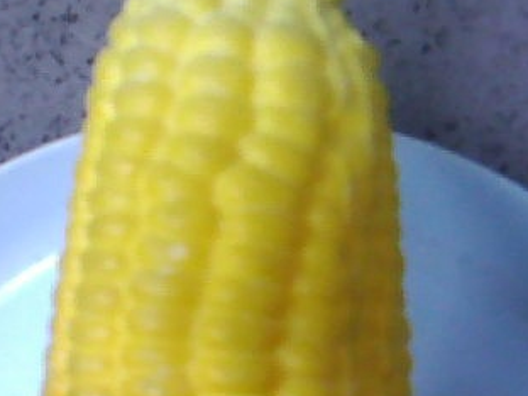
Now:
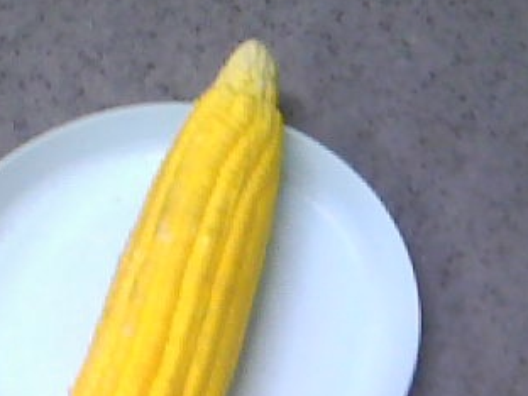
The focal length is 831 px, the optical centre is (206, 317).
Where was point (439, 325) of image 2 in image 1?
out of view
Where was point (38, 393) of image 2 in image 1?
out of view
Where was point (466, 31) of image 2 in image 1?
out of view
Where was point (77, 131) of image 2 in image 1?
out of view
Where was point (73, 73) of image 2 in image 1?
out of view
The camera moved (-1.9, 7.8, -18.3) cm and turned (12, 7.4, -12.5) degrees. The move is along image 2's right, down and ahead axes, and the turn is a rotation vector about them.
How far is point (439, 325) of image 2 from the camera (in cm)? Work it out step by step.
Same point in image 1: out of view, so can't triangulate
Estimated depth ≈ 31.8 cm
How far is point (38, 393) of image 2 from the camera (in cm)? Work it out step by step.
Same point in image 1: out of view, so can't triangulate
Estimated depth ≈ 31.1 cm
